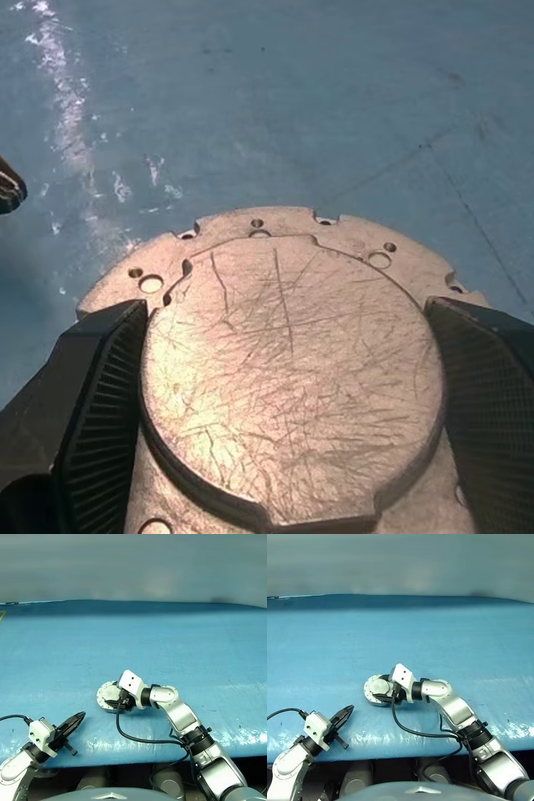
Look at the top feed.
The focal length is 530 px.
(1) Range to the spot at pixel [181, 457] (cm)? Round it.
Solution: 8
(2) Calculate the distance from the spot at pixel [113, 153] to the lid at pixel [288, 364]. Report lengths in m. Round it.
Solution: 0.14
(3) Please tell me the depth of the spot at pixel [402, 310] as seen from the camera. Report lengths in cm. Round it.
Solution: 10
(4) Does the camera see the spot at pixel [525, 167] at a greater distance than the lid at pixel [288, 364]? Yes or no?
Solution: yes
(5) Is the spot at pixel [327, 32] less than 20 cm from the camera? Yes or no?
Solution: no
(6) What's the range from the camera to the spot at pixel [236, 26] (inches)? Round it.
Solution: 10
